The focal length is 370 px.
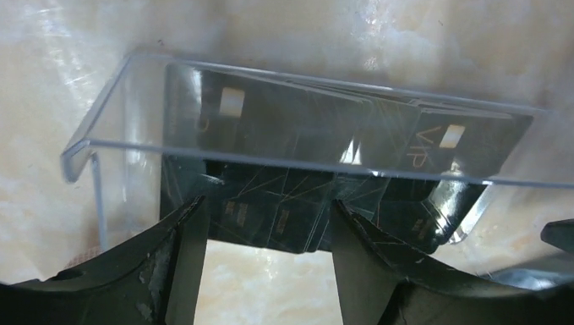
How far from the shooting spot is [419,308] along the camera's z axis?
0.061 metres

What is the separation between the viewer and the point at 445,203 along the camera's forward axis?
203 mm

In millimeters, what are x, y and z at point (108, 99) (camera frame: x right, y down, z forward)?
(-70, -25, 138)

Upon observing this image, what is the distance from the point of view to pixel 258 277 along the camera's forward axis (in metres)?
0.219

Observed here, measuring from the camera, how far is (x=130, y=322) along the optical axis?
0.221ft

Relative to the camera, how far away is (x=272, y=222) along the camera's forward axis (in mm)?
181

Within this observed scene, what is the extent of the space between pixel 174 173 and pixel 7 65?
0.243 feet

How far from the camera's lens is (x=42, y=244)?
17.6cm

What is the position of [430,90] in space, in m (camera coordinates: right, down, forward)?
(0.062, -0.031, 0.162)

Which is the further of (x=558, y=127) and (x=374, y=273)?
(x=558, y=127)

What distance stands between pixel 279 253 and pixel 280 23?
128 millimetres

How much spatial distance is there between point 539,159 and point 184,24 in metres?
0.190

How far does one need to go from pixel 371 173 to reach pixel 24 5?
0.153 meters

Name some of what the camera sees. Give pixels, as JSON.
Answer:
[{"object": "clear plastic box", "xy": [117, 119]}]

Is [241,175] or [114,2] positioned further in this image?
[241,175]

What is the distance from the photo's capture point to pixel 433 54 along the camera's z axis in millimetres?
152

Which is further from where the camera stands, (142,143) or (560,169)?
(560,169)

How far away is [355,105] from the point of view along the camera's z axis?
0.524 ft
